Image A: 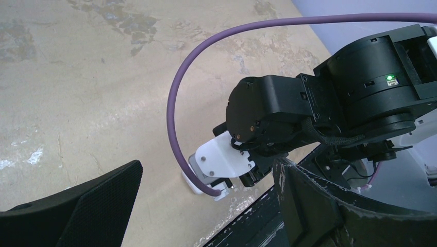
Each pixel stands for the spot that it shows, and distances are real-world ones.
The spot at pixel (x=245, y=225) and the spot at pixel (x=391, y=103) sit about 0.313 m from each other.
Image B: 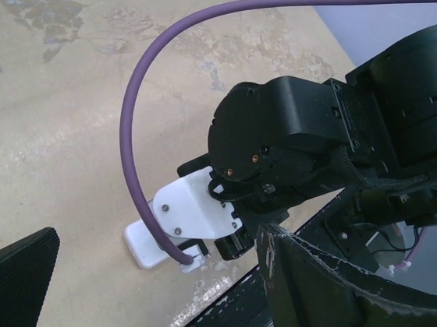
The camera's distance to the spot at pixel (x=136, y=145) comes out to 0.423 m.
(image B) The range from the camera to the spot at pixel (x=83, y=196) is 0.366 m.
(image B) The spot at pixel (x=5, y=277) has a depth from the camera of 0.093 m.
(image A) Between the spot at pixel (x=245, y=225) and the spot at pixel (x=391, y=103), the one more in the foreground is the spot at pixel (x=391, y=103).
